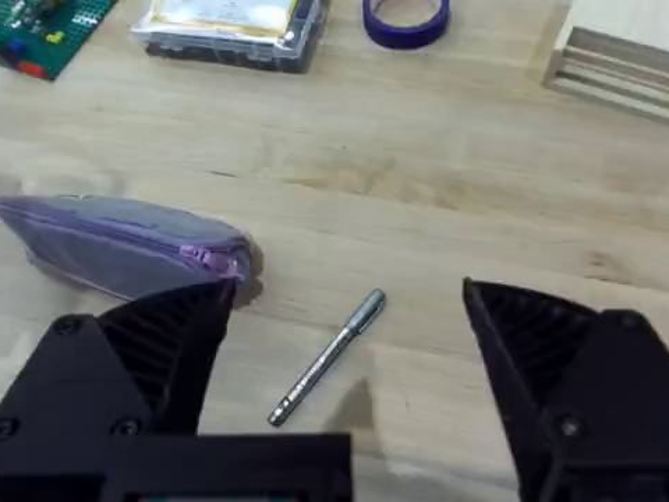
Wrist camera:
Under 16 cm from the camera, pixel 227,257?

No.

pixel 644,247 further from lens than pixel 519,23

No.

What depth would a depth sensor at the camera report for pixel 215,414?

Somewhere near 42.7 cm.

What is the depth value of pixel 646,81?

Its depth is about 48.1 cm.

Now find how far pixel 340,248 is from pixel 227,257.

It's about 11.3 cm.

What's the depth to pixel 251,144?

Pixel 251,144 sits about 53.0 cm away.

